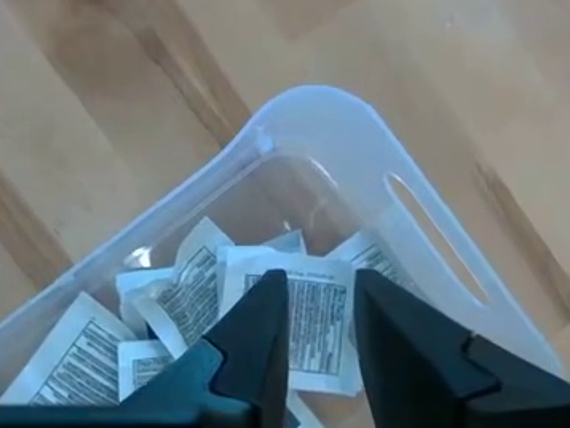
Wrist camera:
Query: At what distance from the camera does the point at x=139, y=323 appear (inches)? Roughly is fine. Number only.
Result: 8
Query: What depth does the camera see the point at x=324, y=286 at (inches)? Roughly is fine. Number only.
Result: 8
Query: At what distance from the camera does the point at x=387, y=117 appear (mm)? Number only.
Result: 233
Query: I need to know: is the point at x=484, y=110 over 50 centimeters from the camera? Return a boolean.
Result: false
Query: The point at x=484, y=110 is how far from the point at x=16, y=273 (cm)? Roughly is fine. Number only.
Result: 22
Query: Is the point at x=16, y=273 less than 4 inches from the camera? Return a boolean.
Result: false
